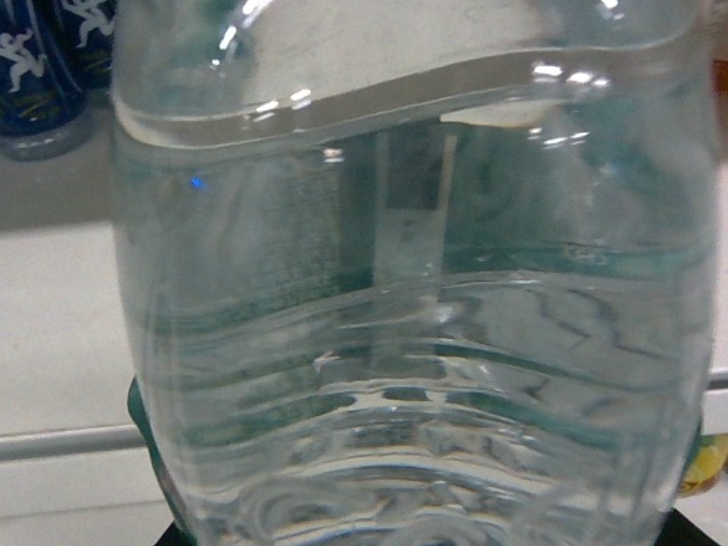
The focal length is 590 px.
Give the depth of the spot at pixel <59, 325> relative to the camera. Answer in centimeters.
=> 28.2 centimeters or so.
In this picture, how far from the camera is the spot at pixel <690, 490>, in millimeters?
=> It's roughly 520 millimeters from the lens.
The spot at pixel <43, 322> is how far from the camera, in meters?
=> Its depth is about 0.284 meters.
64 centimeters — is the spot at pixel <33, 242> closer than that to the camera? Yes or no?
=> yes
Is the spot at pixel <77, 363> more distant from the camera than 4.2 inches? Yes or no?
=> yes
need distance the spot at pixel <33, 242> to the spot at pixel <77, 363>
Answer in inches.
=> I get 4.2 inches.
